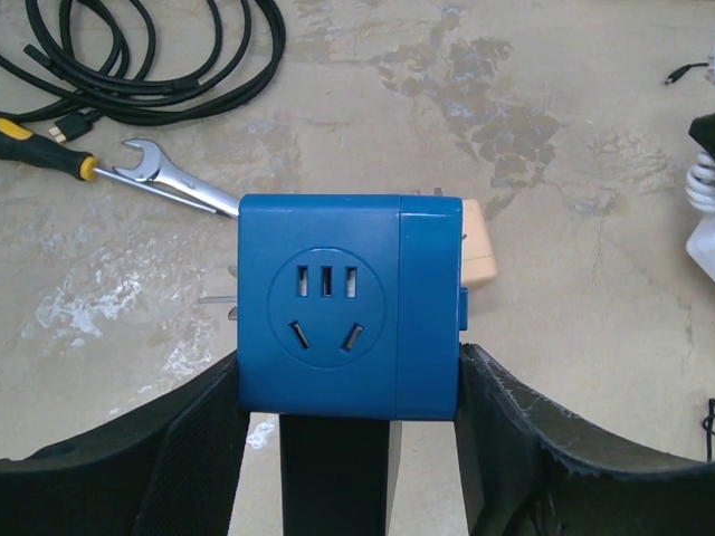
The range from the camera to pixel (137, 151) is 36.5 cm.
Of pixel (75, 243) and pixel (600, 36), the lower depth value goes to pixel (75, 243).
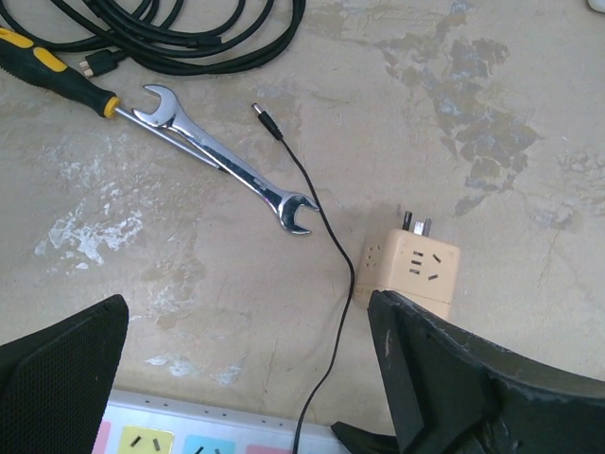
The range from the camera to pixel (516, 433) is 6.7 cm.
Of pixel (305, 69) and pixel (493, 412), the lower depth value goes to pixel (493, 412).
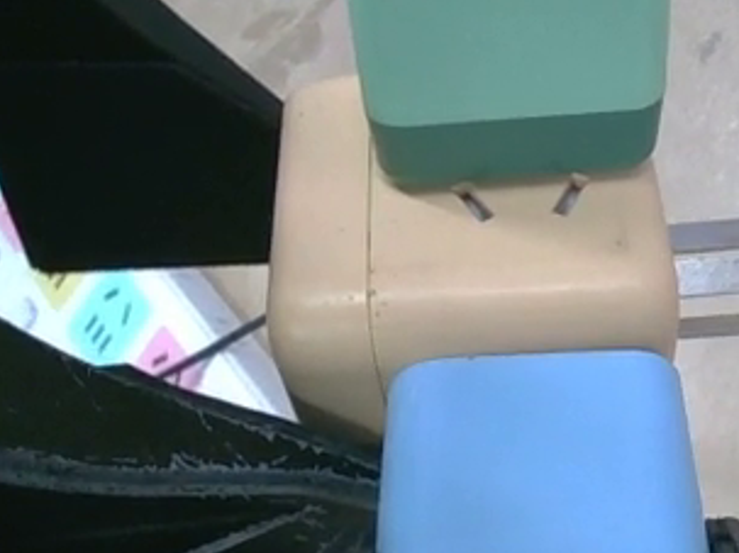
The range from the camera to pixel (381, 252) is 14.9 cm.
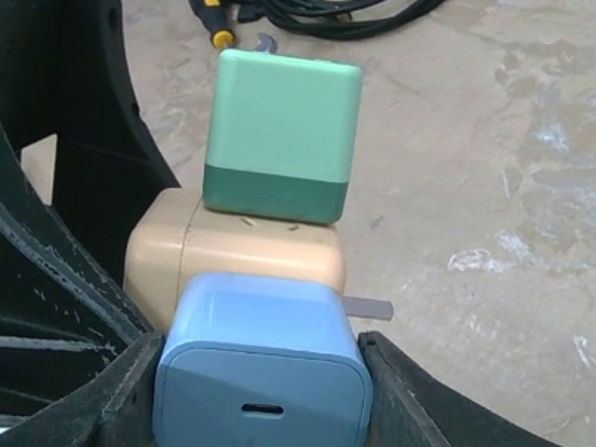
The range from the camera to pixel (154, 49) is 59.3 cm.
